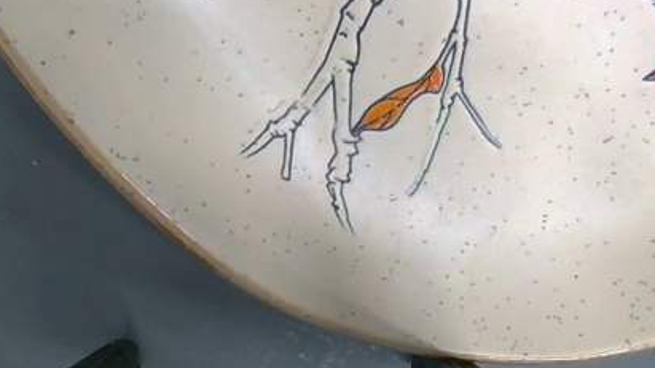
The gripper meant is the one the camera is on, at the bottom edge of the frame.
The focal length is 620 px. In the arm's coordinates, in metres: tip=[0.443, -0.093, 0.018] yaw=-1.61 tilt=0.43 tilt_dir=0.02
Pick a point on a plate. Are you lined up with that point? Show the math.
Plate: at (459, 123)
Going straight down, the gripper lands at: (271, 351)
Offset right in the picture ≈ 0.034 m
Offset up in the picture ≈ 0.058 m
Picture right, in the arm's axes = (cos(yaw), sin(yaw)) = (cos(-1.61), sin(-1.61)) = (-0.039, -0.999)
Picture up, in the arm's axes = (-sin(yaw), cos(yaw)) = (0.999, -0.039)
Move = offset right × picture right + offset up × picture up = 0.034 × (-0.039, -0.999) + 0.058 × (0.999, -0.039) = (0.057, -0.036) m
New position = tip + move = (0.443, -0.093) + (0.057, -0.036) = (0.500, -0.129) m
Length of the move = √(0.057² + (-0.036)²) = 0.067 m
Lined up (within 0.02 m)? 0.067 ≥ 0.02, so no
